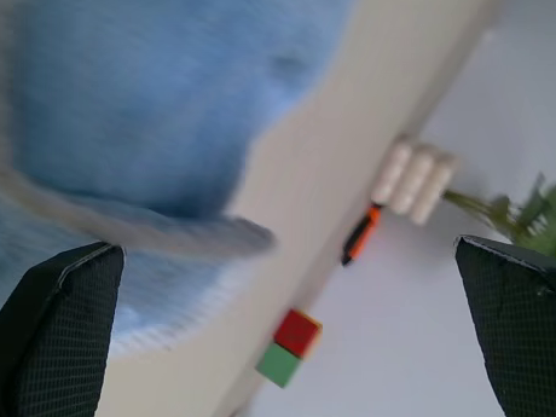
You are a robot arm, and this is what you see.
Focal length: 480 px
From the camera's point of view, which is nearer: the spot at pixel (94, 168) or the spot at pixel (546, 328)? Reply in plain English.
Closer: the spot at pixel (546, 328)

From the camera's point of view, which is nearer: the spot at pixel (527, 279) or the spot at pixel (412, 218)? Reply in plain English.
Closer: the spot at pixel (527, 279)

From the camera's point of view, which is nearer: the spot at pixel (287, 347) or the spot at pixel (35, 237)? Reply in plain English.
Closer: the spot at pixel (35, 237)

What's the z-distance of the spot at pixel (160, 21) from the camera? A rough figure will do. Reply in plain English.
It's roughly 10 centimeters from the lens.

